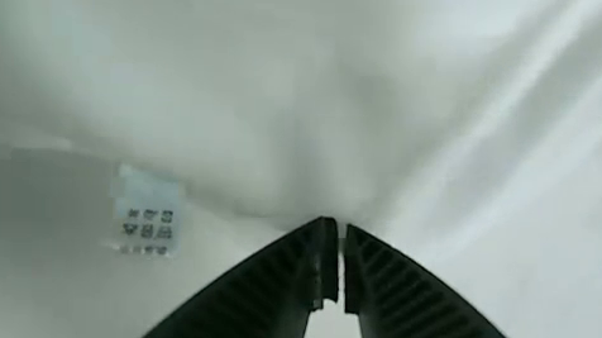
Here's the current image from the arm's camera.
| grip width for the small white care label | 1.9 cm |
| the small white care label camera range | 16.0 cm |
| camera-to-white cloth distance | 14.1 cm |
